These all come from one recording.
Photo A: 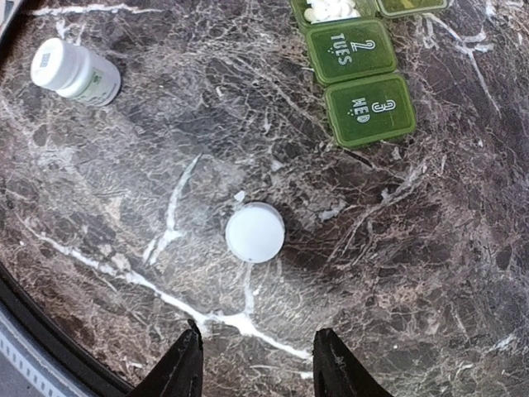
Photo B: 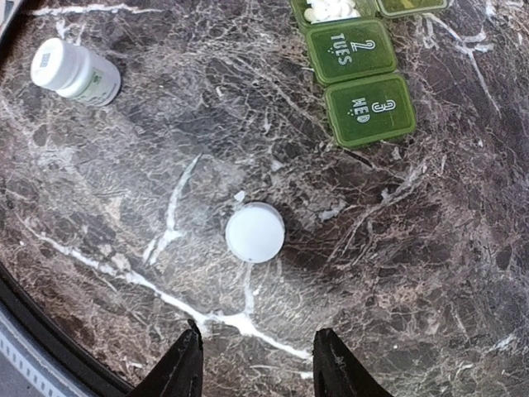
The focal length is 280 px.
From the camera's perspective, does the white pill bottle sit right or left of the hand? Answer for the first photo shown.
left
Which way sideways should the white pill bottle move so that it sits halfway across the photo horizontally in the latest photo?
right
